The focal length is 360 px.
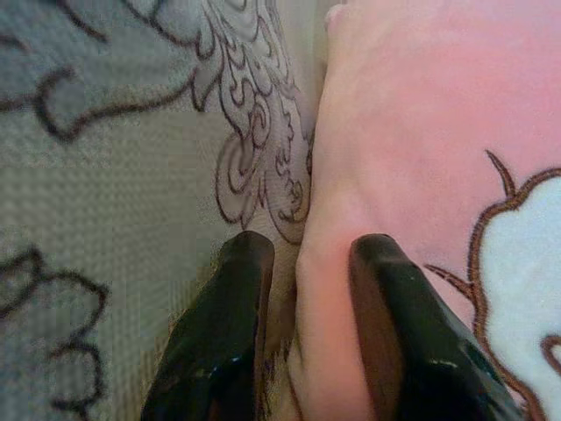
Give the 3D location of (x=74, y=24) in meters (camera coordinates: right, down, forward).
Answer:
(-0.038, -0.034, 0.064)

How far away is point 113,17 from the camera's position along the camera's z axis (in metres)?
0.070

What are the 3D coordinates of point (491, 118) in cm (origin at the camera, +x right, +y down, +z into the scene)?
(7.6, -3.4, 13.1)

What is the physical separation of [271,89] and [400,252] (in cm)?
9.2

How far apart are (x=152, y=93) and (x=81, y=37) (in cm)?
1.7

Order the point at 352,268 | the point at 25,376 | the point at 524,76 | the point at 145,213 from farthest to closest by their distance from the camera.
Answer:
the point at 524,76
the point at 352,268
the point at 145,213
the point at 25,376

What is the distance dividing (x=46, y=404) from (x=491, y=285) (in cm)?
10.8

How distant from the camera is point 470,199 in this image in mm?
112

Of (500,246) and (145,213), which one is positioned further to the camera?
(500,246)

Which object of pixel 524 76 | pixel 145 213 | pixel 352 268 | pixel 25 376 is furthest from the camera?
pixel 524 76

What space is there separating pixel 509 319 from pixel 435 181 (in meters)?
0.045

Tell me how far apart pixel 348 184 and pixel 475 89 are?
6.9cm

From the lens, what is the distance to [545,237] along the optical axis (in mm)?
105

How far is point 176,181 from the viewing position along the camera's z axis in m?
0.089

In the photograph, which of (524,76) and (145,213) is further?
(524,76)

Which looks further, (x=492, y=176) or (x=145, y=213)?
(x=492, y=176)

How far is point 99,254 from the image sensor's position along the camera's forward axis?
70 mm

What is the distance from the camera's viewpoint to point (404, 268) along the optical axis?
0.078m

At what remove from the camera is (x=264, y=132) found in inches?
5.36

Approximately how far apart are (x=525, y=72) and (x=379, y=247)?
0.354ft

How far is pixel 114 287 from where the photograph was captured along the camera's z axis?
0.072 m

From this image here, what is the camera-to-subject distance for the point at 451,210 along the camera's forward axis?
11.1 cm

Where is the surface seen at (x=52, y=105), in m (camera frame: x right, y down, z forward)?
(-0.041, -0.019, 0.062)
